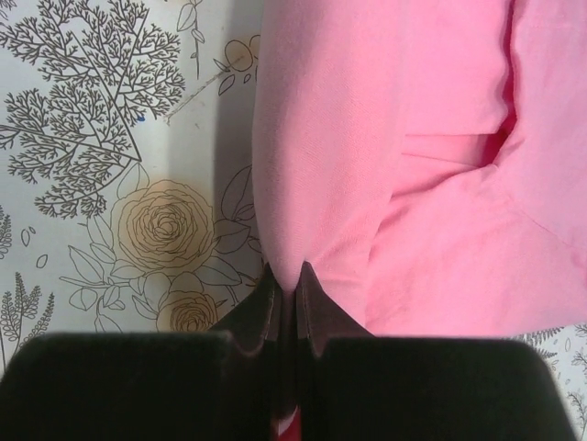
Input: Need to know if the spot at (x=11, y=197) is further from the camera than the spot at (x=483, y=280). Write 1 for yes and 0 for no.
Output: 0
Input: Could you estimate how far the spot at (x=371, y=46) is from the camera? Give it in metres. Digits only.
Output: 0.148
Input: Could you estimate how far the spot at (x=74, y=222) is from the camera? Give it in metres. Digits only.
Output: 0.136
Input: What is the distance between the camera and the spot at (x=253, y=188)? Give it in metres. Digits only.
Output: 0.145
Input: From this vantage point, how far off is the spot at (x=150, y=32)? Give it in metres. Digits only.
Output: 0.137
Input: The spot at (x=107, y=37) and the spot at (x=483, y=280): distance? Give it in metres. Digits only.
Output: 0.221
